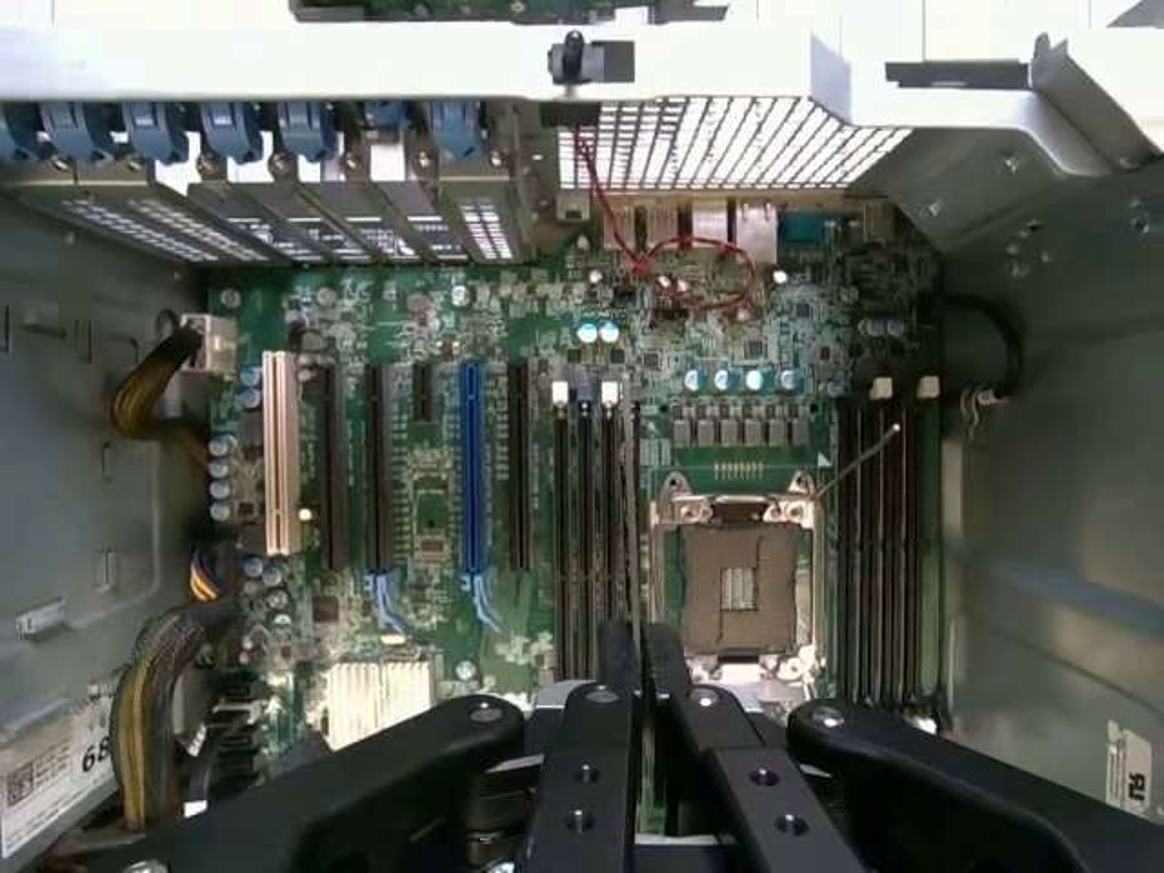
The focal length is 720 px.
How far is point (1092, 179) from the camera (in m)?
0.186
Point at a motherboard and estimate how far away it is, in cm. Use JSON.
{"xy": [479, 462], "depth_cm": 31.0}
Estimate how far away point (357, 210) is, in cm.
23.4
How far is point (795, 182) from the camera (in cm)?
27.0
